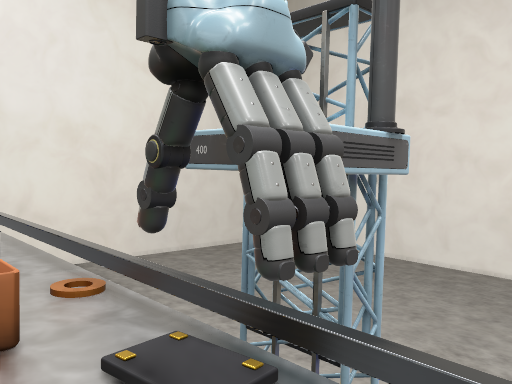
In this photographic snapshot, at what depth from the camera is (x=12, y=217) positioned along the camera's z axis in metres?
0.942

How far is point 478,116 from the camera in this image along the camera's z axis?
445.1cm

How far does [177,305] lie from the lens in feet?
10.536

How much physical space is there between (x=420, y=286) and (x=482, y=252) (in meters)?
1.003

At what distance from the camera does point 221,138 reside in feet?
2.751

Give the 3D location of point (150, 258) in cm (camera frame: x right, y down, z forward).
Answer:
(-114.6, 72.2, 479.5)

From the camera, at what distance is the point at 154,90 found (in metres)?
4.939

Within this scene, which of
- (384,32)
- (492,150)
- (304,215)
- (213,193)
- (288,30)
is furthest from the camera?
(213,193)

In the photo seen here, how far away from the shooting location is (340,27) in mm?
1013

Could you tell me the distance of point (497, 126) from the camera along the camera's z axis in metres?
4.325

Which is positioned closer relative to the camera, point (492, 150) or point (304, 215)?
point (304, 215)

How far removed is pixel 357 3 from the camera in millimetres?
872

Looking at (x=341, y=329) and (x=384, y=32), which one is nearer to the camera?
(x=341, y=329)

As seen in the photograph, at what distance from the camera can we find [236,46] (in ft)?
0.871

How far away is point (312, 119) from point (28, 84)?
4.411 m

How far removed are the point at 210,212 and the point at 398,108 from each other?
8.460ft

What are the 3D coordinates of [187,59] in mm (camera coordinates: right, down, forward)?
(-48, -92, 308)

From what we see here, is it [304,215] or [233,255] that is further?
[233,255]

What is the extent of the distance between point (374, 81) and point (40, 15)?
417.8cm

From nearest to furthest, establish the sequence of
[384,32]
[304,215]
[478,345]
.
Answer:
[304,215], [384,32], [478,345]

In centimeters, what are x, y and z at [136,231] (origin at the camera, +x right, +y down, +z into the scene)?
(-132.2, 43.7, 488.7)

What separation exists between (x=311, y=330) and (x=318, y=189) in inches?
5.20

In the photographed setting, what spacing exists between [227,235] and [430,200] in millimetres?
2528
